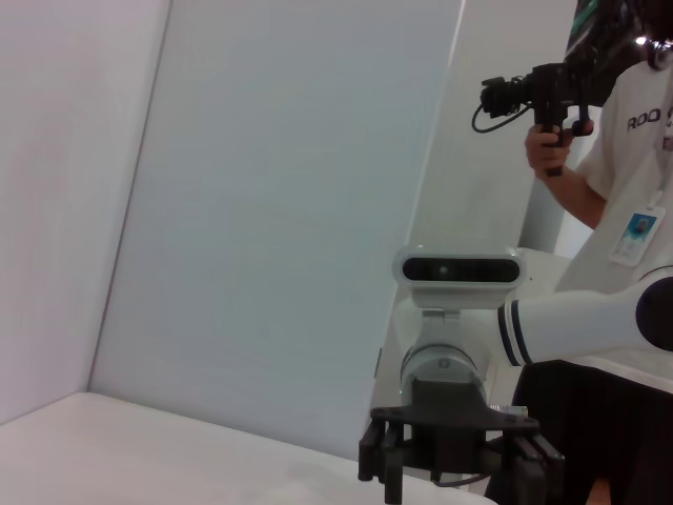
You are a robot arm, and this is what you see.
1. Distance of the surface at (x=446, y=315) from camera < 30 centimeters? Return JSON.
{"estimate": false}
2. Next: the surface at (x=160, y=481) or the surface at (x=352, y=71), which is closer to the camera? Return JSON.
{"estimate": "surface at (x=160, y=481)"}
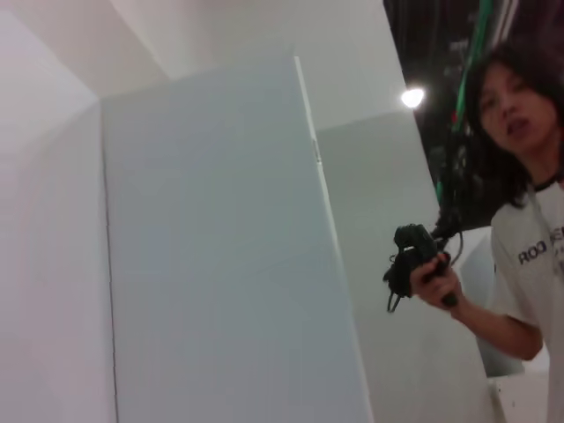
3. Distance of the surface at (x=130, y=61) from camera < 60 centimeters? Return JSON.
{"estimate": false}
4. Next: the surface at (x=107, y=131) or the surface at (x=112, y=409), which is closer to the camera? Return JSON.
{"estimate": "surface at (x=112, y=409)"}
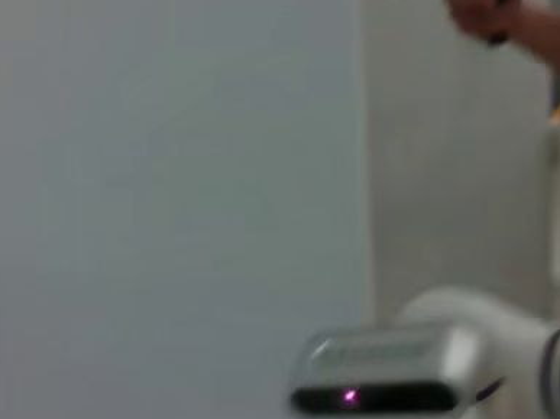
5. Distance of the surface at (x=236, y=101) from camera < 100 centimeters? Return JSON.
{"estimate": true}
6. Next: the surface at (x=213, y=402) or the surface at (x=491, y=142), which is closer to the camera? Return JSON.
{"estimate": "surface at (x=213, y=402)"}
